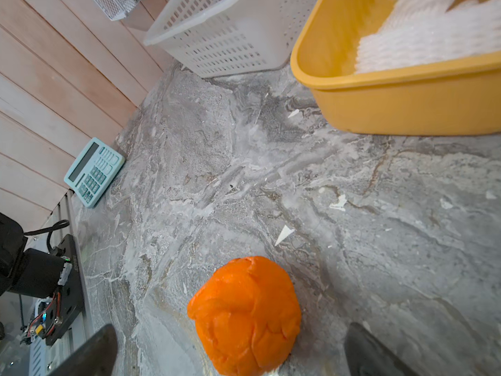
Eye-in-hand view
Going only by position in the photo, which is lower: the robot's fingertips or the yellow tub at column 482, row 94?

the robot's fingertips

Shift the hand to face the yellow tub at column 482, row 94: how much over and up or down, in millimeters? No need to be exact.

right 126, up 81

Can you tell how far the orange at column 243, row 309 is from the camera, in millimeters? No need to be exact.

121

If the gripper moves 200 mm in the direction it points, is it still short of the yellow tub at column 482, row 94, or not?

no

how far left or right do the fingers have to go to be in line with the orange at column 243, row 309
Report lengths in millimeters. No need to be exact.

right 4

